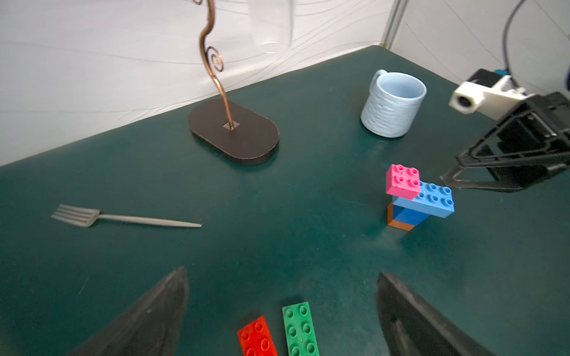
**State the distance between the gripper fingertips and the pink brick. Use millimeters.**
About 207mm

